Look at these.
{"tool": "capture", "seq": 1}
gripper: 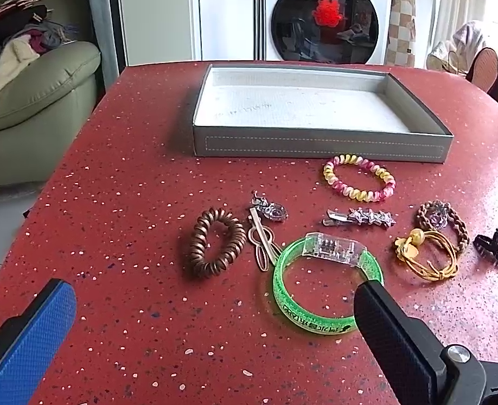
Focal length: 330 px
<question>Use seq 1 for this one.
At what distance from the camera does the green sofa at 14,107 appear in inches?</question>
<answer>That's 31.8 in.</answer>
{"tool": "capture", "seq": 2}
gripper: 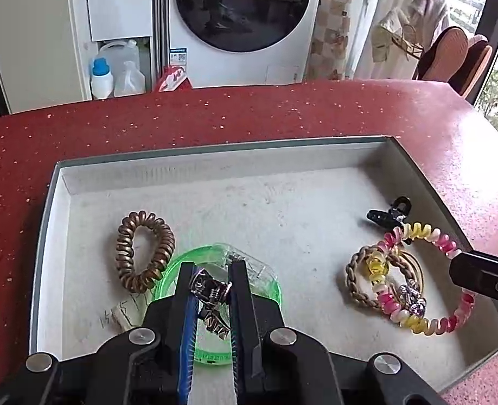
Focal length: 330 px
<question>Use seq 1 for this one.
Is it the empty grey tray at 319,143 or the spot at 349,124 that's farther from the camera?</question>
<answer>The spot at 349,124 is the farther one.</answer>
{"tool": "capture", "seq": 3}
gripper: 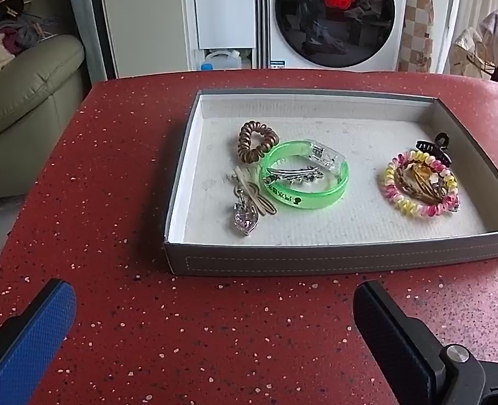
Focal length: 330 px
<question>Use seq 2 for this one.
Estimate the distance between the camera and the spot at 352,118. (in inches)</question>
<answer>About 14.6 in from the camera.</answer>
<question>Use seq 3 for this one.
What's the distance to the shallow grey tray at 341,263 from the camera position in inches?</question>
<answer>It's 8.3 in away.</answer>
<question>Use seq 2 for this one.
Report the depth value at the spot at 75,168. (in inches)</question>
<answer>8.8 in, roughly.</answer>
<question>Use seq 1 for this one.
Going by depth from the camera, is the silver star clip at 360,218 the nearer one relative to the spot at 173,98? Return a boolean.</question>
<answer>True</answer>
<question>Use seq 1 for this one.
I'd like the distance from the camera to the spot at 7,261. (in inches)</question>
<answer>About 8.6 in.</answer>
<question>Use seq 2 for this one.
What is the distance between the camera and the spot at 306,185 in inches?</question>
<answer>That's 11.0 in.</answer>
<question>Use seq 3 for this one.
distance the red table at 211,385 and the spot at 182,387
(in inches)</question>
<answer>Around 0.7 in, point to point.</answer>
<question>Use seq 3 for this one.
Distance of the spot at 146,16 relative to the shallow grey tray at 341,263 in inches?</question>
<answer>I'd say 38.5 in.</answer>
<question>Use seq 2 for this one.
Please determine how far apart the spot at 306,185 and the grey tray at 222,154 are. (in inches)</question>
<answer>They're about 3.0 in apart.</answer>
